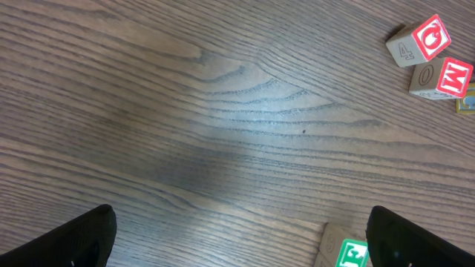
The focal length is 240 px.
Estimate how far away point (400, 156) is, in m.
0.248
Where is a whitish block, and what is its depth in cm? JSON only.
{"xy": [421, 40], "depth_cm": 20.5}
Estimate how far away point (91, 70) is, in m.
0.194
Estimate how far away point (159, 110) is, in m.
0.206
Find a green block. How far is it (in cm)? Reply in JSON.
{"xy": [353, 248], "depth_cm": 21.4}
